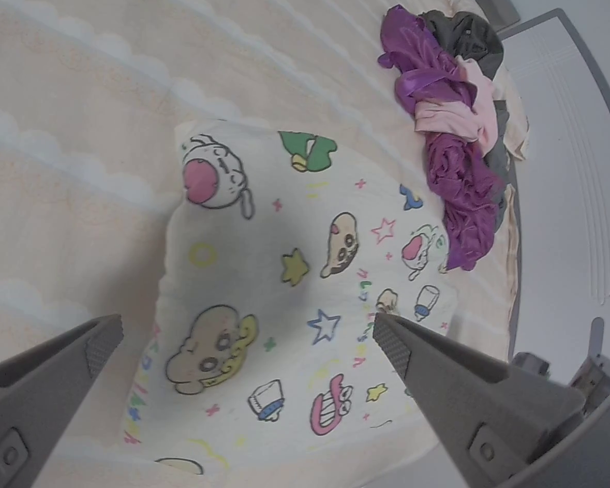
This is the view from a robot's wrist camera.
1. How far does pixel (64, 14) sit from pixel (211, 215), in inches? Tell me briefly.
Pixel (64, 14) lies at a distance from pixel (211, 215) of about 6.4 inches.
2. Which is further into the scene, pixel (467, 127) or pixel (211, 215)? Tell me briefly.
Seen from the camera, of pixel (467, 127) and pixel (211, 215) the further one is pixel (467, 127).
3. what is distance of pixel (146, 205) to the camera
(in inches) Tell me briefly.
The z-distance from the camera to pixel (146, 205) is 5.2 inches.
